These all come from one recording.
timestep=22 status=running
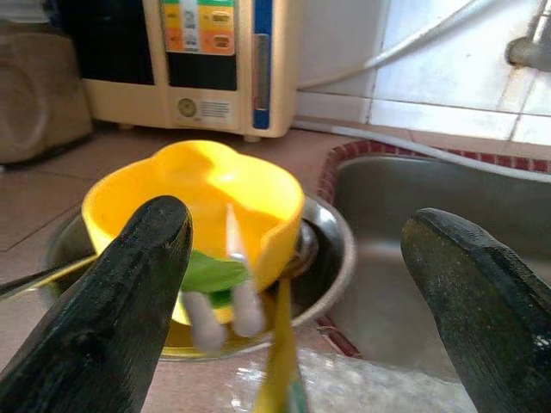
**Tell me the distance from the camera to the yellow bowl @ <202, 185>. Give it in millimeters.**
242

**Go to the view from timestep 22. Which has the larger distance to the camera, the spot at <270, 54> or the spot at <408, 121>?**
spot at <408, 121>

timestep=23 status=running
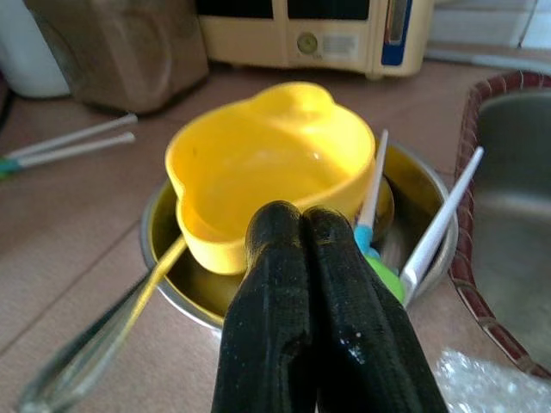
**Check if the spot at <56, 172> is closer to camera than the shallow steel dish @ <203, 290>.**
Nope

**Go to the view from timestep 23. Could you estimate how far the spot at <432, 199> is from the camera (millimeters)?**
203

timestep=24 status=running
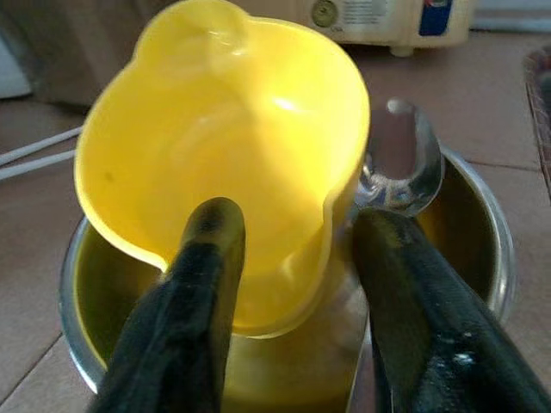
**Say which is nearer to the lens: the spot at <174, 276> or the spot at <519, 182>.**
spot at <174, 276>

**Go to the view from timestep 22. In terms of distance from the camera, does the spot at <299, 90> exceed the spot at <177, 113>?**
Yep

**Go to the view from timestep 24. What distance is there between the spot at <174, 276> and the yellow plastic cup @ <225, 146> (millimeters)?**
117

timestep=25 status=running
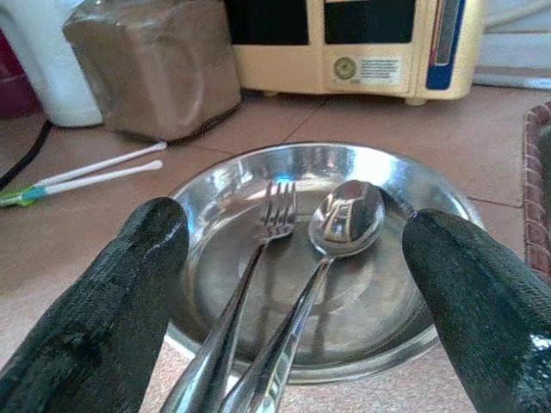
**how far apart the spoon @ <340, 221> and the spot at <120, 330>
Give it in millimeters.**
150

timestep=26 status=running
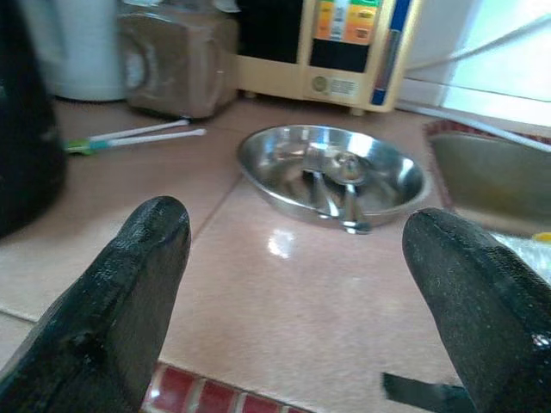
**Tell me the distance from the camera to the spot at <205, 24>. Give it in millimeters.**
358

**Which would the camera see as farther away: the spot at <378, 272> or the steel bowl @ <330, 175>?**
steel bowl @ <330, 175>

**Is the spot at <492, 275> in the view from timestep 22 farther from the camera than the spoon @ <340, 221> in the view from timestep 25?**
Nope

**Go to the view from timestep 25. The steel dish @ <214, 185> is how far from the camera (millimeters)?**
219

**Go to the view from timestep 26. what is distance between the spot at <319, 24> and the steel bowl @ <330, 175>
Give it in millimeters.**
213

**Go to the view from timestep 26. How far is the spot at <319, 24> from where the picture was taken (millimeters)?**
419

